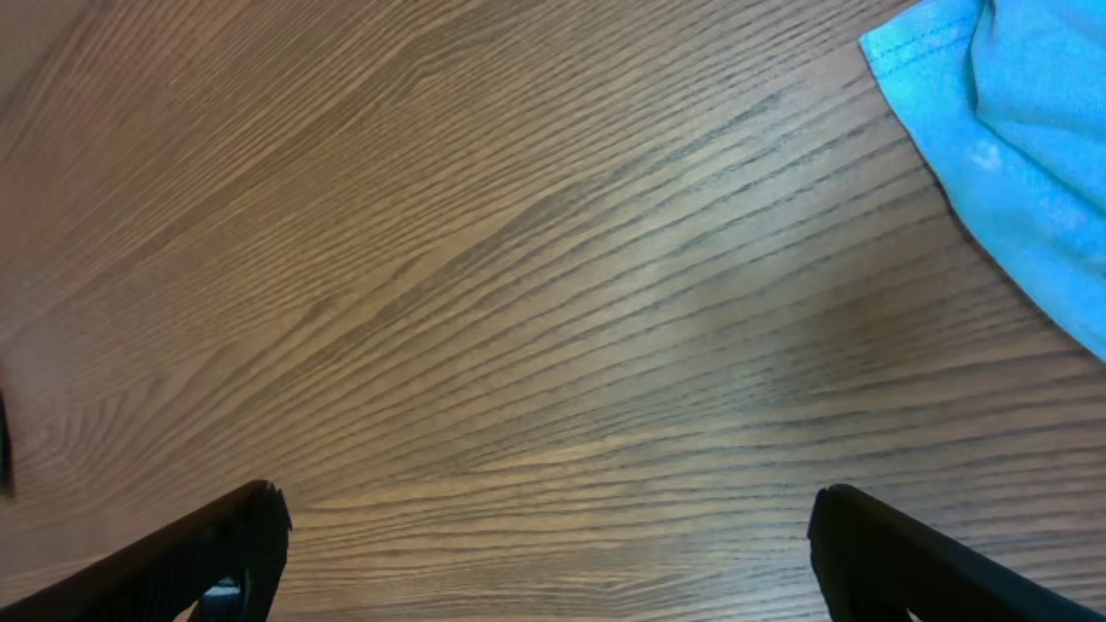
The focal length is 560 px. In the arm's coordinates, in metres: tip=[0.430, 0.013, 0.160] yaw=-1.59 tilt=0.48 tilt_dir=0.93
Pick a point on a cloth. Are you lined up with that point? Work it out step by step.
Cloth: pixel (989, 66)
Where the gripper would land: (698, 332)
Offset right in the image ~ 0.091 m
Offset up in the image ~ 0.099 m
Image right, in the arm's axes = (cos(yaw), sin(yaw)) = (cos(-1.59), sin(-1.59)) = (-0.019, -1.000)
Image up, in the arm's axes = (-sin(yaw), cos(yaw)) = (1.000, -0.019)
Move = offset right * image right + offset up * image up = 0.091 * (-0.019, -1.000) + 0.099 * (1.000, -0.019) = (0.097, -0.093) m
New position = tip + move = (0.430, 0.013) + (0.097, -0.093) = (0.527, -0.080) m
Distance to move = sqrt(0.097**2 + (-0.093)**2) = 0.134 m
Lined up (within 0.02 m)? 0.134 >= 0.02, so no
